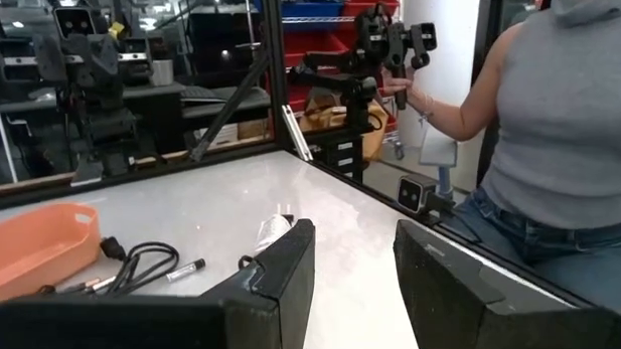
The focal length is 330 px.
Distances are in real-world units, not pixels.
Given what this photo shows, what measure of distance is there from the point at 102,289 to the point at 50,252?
136 millimetres

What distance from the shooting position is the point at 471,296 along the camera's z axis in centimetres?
6.0

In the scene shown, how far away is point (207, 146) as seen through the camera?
0.723 metres

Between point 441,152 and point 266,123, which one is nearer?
point 441,152

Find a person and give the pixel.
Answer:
(556, 145)

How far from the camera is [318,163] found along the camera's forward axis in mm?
691

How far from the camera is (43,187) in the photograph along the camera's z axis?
2.089ft

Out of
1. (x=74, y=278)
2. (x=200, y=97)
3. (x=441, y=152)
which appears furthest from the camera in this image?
(x=200, y=97)

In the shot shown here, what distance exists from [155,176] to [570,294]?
694 mm

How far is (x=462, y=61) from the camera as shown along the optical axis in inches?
91.37

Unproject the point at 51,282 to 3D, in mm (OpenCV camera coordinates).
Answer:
(-301, 125, 379)

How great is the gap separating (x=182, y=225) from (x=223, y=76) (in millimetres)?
2748

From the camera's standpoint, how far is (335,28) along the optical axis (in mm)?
2280

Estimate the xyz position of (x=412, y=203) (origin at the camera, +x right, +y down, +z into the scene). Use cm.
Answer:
(15.1, 4.3, 48.0)

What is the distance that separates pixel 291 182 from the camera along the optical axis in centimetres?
60.8

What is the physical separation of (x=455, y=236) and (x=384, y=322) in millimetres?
182

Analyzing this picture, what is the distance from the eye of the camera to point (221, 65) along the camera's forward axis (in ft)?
9.750

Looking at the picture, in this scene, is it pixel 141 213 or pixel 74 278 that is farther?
pixel 141 213
